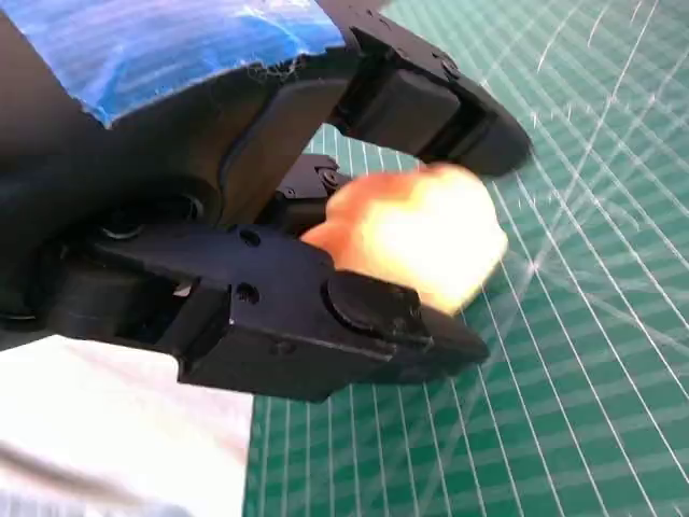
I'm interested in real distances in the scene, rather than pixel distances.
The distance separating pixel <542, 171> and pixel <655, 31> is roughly 84 millimetres.
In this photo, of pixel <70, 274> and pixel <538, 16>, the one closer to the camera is pixel <70, 274>.
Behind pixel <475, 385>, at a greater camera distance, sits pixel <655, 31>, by 48 millimetres.
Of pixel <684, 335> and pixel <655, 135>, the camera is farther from pixel <655, 135>.
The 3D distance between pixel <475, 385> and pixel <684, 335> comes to 56 millimetres.
